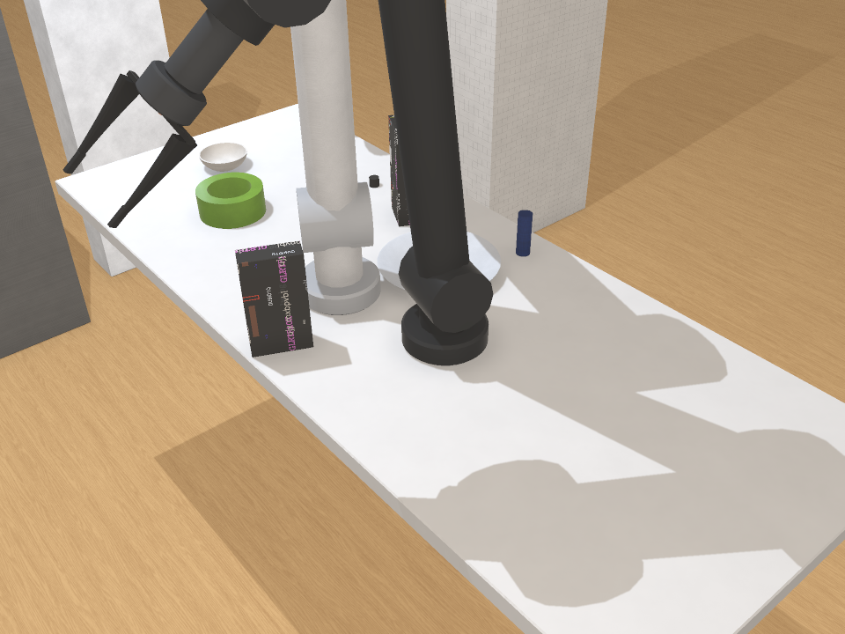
As for the roll of tape and the bowl at (223,156), the farther away is the bowl.
To fit around the roll of tape, the fingers should spread 0.1 meters.
The camera is separated from the cylinder by 1.4 meters.
